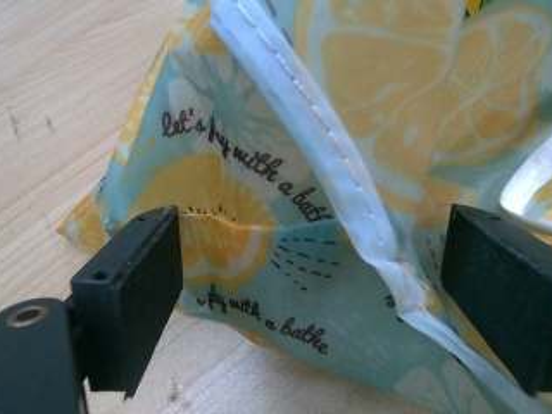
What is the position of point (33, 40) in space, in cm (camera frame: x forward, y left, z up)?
(27.5, 18.0, 12.4)

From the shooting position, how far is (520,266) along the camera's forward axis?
7.1cm

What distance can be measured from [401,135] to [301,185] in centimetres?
3.1

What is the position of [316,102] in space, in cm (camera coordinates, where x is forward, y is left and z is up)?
(7.2, -0.8, 2.0)

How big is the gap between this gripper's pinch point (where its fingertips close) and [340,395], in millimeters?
61

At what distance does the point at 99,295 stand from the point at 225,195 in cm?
3.9

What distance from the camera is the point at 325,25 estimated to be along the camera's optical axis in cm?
7.1

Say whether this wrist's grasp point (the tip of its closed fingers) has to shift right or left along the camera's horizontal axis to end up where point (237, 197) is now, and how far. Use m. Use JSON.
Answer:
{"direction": "left", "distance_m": 0.018}

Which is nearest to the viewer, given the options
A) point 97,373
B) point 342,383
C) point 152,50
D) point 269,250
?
point 97,373

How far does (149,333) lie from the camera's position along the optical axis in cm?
7.7

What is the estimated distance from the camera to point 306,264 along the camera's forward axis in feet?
0.33

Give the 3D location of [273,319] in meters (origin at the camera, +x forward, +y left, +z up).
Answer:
(0.097, 0.001, -0.029)

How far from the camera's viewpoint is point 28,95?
24.5cm

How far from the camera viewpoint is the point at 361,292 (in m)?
0.10

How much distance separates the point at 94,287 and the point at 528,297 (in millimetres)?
78

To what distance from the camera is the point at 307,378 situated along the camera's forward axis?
13.3 centimetres

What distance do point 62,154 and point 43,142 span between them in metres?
0.02

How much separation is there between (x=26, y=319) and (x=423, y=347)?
8.3cm

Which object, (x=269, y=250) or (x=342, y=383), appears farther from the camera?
(x=342, y=383)

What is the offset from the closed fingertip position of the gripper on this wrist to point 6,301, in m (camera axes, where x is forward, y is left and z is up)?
(0.060, 0.136, -0.037)

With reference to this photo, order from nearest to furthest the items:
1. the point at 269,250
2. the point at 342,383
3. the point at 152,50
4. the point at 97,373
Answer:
the point at 97,373
the point at 269,250
the point at 342,383
the point at 152,50

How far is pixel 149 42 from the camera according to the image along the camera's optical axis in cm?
24.4

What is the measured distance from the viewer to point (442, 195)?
0.12 m

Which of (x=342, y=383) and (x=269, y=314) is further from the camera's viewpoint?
(x=342, y=383)

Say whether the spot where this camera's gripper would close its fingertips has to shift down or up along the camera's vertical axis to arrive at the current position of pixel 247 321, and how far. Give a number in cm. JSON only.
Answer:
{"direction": "down", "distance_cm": 2.5}

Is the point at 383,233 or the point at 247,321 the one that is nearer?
the point at 383,233

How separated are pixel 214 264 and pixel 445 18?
7.7 centimetres
